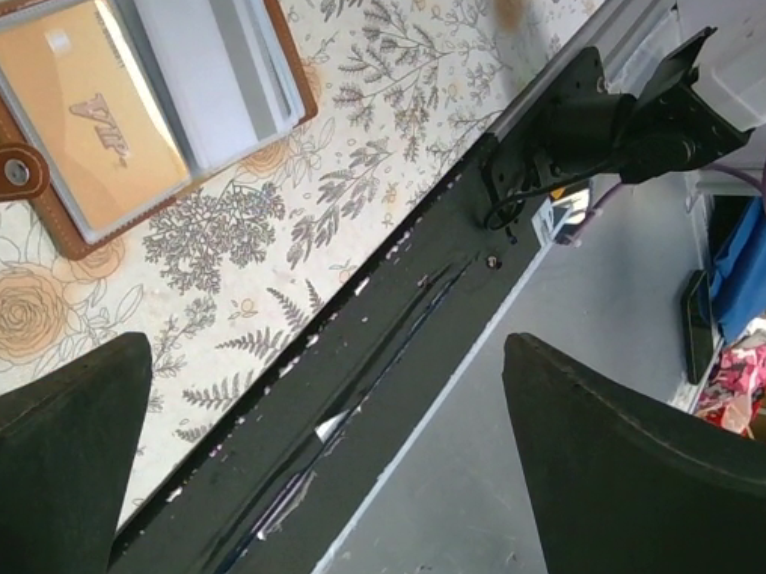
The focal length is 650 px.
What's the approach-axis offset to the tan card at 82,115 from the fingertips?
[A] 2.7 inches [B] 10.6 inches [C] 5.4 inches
[C] 5.4 inches

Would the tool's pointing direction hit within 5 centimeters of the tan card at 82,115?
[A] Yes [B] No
[B] No

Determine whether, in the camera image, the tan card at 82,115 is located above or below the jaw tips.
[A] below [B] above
[B] above

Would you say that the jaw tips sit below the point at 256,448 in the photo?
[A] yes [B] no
[B] no

